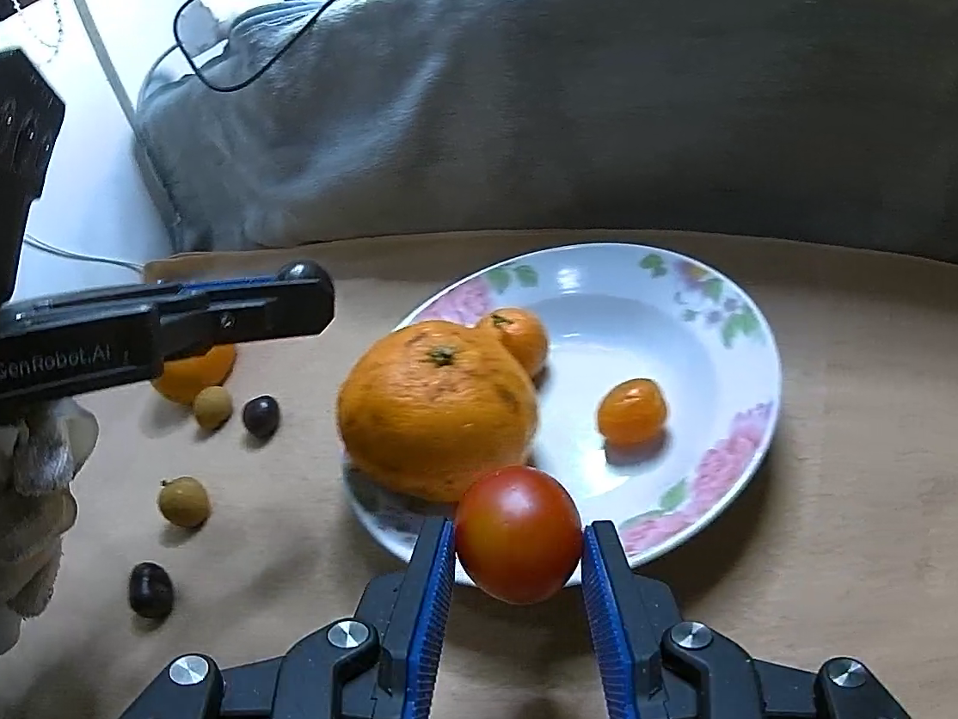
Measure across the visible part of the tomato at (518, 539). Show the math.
Real size ≈ 3.3 cm
Endpoints: (518, 466), (518, 604)
Size in pixels = 604 − 466 = 138 px
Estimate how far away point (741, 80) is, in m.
0.194
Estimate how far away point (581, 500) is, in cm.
19.0
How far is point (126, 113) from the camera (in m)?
0.383
